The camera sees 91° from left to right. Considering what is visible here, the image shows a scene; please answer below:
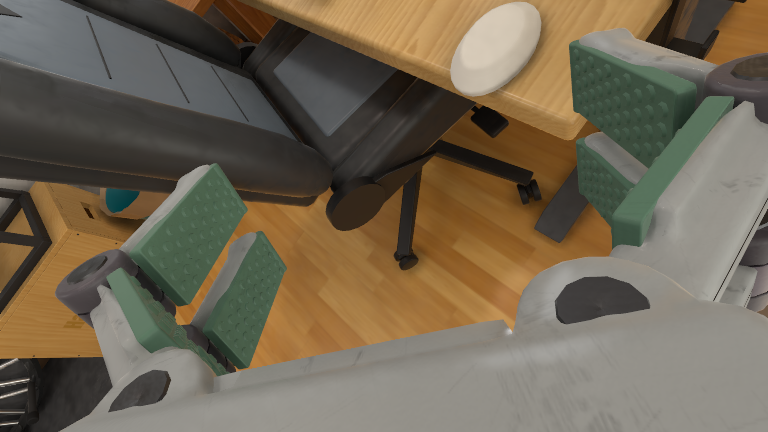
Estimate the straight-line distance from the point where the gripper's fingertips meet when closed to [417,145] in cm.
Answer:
58.1

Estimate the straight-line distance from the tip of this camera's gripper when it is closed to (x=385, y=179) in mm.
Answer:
562

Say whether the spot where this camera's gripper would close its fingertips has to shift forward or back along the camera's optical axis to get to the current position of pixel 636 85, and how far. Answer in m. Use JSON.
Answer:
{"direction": "back", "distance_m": 0.051}

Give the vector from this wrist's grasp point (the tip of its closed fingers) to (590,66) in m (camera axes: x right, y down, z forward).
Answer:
(0.045, -0.023, -0.035)

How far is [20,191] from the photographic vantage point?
4.344 ft

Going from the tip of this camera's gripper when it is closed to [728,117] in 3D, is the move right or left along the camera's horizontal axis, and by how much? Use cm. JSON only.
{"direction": "right", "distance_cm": 4.5}

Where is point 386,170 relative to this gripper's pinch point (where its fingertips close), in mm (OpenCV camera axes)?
(-1, -69, 557)

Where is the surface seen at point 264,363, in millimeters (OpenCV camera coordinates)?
(-401, 494, 1264)

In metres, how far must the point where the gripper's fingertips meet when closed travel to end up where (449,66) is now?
0.327

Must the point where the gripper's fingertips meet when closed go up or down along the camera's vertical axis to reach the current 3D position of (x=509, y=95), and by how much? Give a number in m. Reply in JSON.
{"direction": "up", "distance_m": 0.105}

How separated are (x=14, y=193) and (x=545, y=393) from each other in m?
1.809

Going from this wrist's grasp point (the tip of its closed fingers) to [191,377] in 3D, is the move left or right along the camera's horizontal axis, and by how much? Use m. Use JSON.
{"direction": "left", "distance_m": 0.030}

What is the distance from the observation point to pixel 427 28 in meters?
0.441

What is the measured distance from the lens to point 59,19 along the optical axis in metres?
0.532

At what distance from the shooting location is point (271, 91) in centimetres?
85.1

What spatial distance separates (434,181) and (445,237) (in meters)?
0.192

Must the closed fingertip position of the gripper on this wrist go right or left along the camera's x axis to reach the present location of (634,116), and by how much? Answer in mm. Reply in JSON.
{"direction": "right", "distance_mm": 47}

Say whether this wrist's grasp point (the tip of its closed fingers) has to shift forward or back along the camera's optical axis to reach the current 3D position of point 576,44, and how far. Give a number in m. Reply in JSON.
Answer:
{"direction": "back", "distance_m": 0.028}

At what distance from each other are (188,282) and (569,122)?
0.342 metres

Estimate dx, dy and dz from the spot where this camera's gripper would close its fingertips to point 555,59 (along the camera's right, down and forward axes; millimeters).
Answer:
(159, -137, 234)
